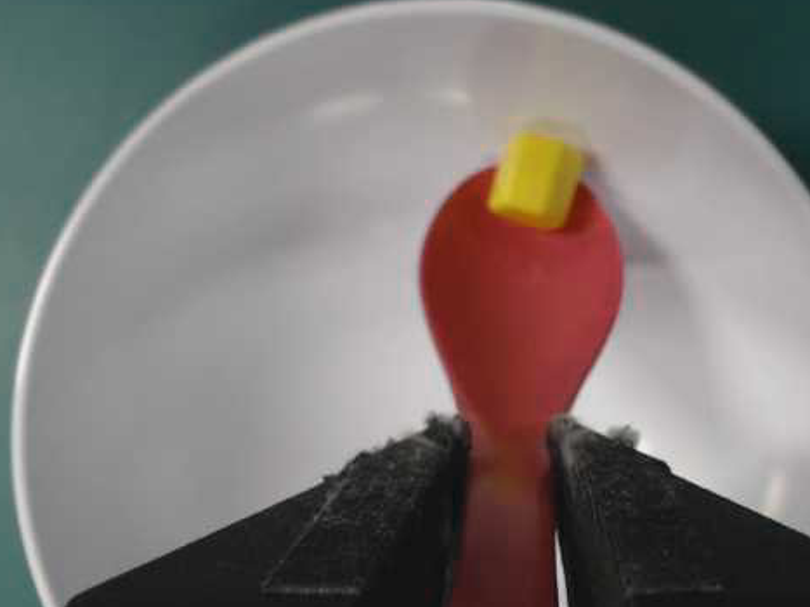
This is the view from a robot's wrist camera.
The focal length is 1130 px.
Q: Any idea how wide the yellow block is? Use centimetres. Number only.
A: 1.4
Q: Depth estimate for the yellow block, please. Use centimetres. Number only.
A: 20.4
